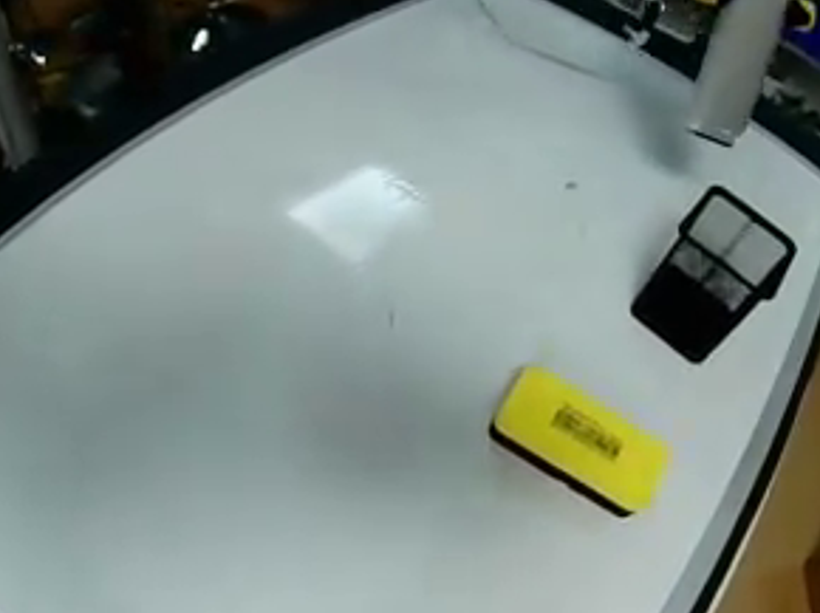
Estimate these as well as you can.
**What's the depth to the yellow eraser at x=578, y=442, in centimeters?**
About 36.1 centimeters.

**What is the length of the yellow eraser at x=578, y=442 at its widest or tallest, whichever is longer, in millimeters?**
About 106 millimeters.

